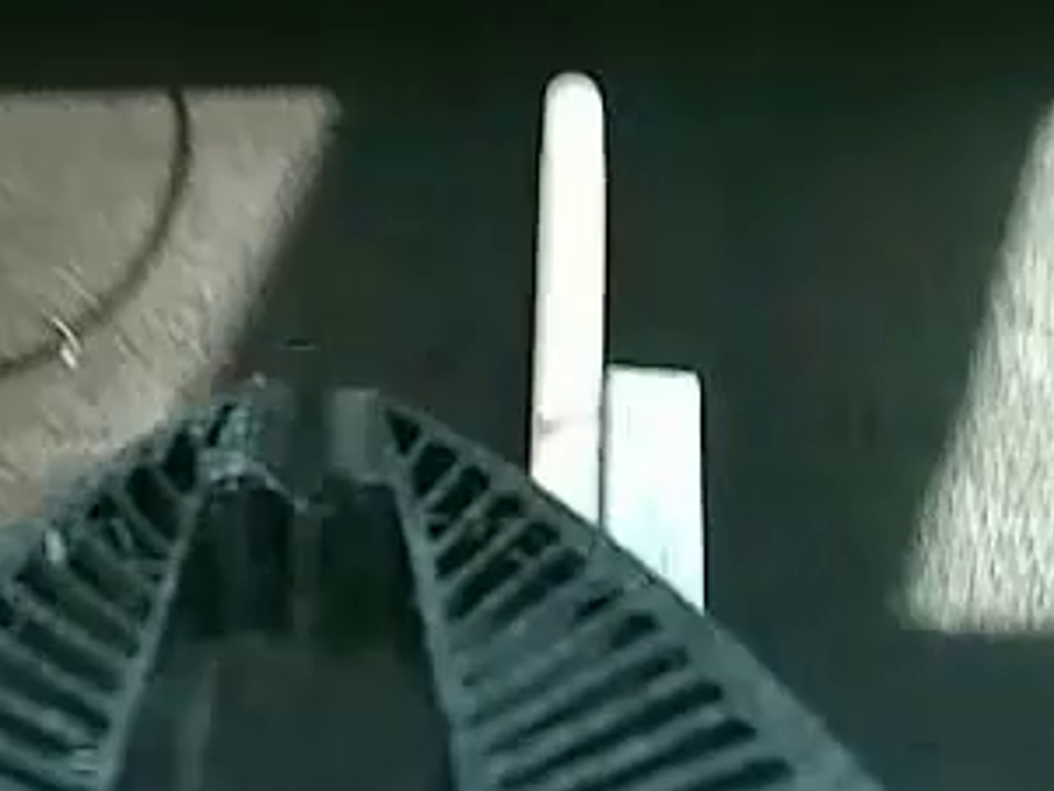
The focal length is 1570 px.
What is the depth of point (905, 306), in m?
0.312
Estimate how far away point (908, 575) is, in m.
0.284
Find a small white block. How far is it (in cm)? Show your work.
Position in the image: (653, 456)
Endpoints: (604, 488), (702, 488)
Size in pixels = 702 - 604 = 98 px
True size ≈ 1.8 cm
Depth = focal length * true size / size in pixels = 1570 * 1.8 / 98 = 28.8 cm
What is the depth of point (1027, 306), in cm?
31.1
